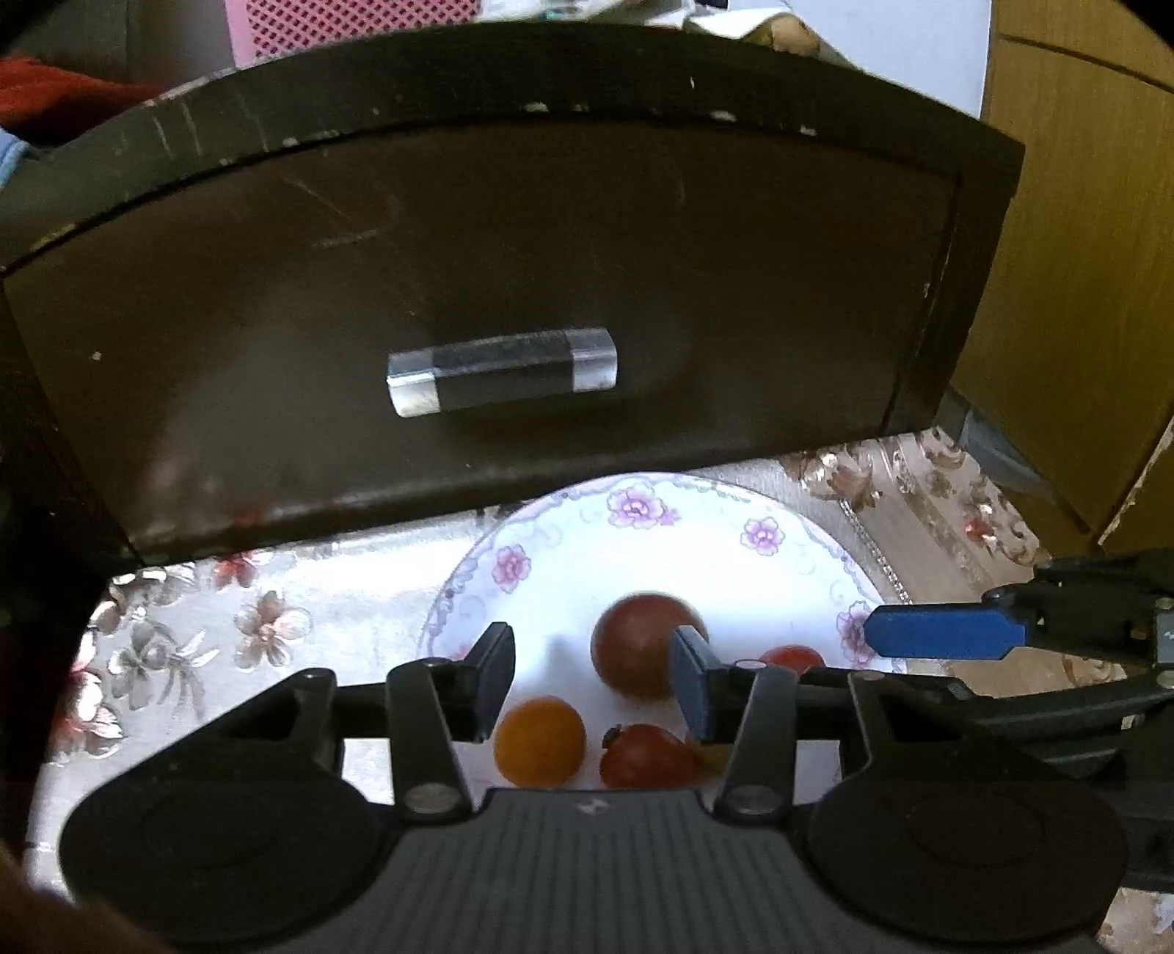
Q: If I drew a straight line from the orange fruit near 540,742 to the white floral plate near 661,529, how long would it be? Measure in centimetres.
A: Somewhere around 11.4 centimetres.
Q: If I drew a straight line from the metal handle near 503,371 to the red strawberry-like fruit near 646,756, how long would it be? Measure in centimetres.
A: Somewhere around 14.7 centimetres.
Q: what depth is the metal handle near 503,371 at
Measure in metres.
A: Its depth is about 0.202 metres.
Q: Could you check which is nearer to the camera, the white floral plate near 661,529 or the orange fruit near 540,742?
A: The closer one is the orange fruit.
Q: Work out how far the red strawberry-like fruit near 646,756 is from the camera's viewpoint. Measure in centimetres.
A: 16.0 centimetres.
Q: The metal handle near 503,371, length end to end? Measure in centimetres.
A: close to 8.9 centimetres
